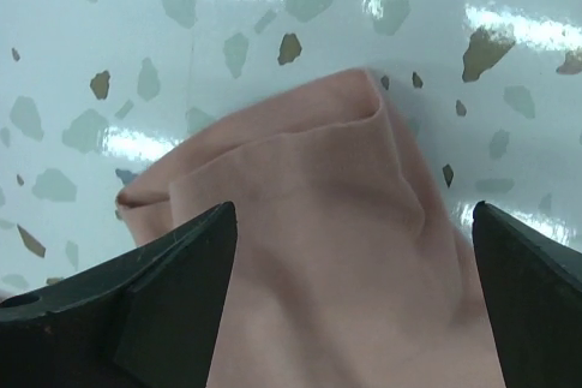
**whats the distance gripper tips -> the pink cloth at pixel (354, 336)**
The gap is 8.9 cm.

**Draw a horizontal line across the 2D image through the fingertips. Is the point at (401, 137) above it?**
Yes.

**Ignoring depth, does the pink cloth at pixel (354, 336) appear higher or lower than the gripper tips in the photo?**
The pink cloth at pixel (354, 336) is lower in the photo.

